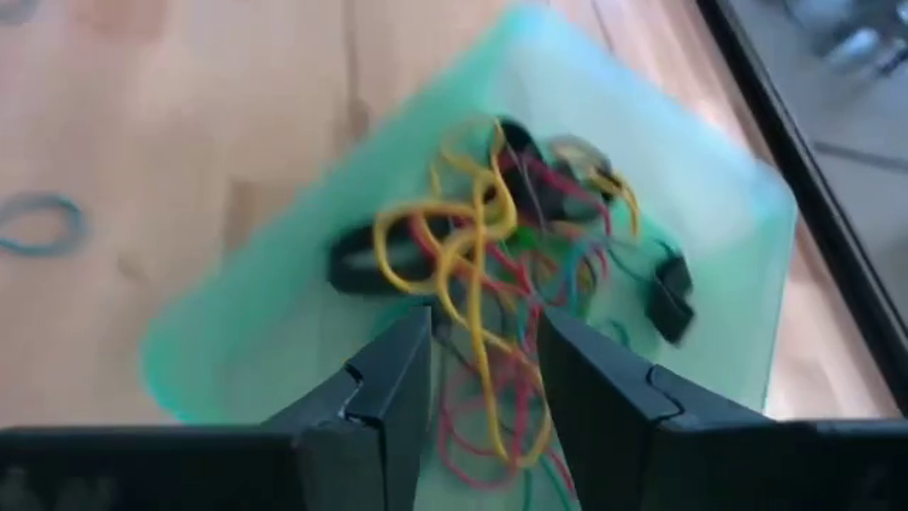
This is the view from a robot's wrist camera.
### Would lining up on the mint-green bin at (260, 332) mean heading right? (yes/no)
no

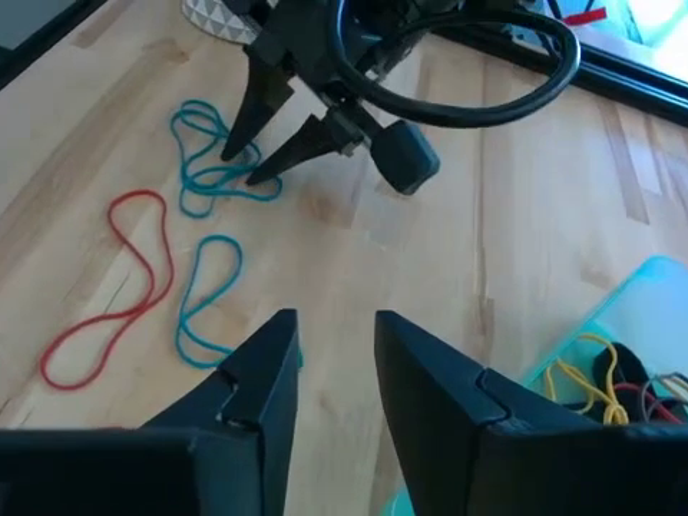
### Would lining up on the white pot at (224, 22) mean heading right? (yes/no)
no

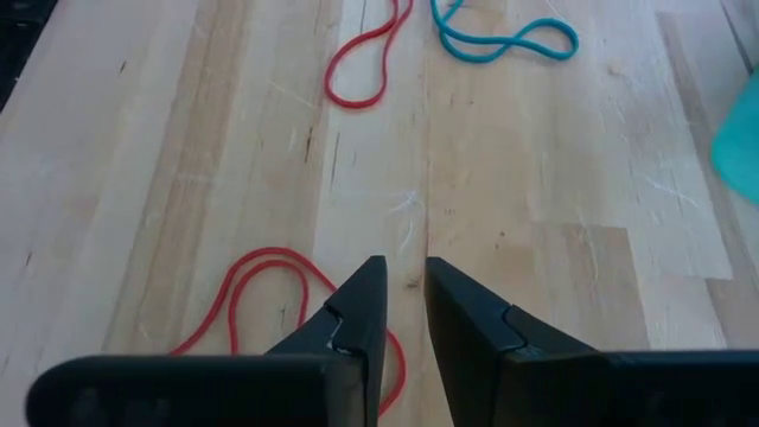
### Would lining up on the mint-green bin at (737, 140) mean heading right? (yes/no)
yes

